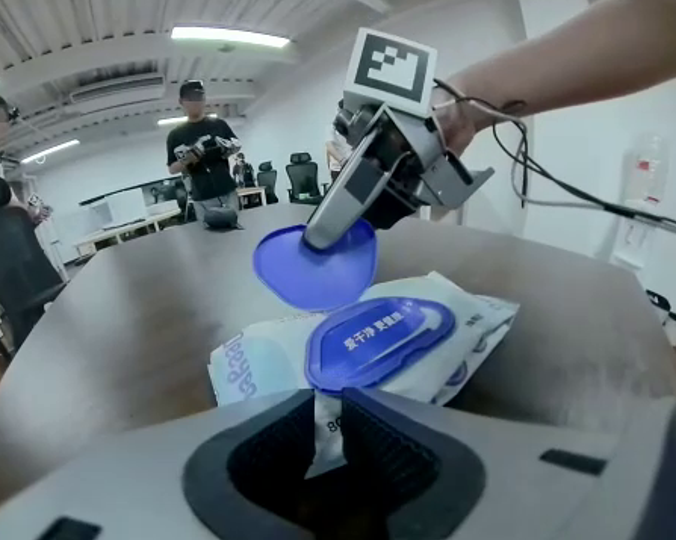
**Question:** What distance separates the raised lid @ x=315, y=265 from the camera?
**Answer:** 6.7 inches

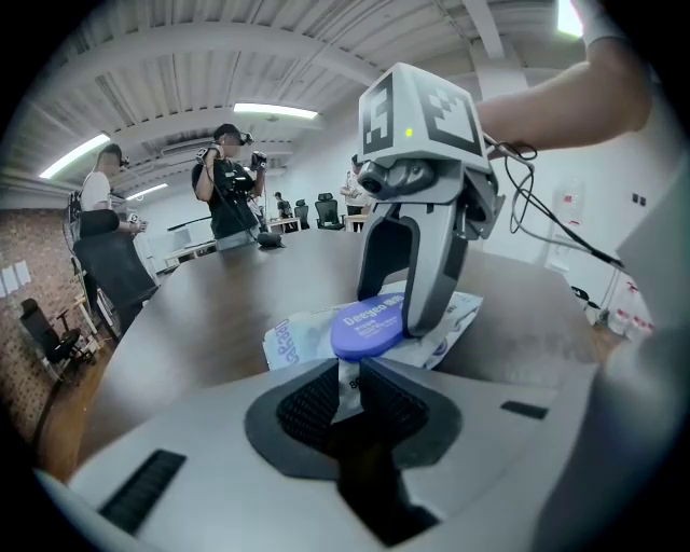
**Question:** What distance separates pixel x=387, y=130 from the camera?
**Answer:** 3.7 inches

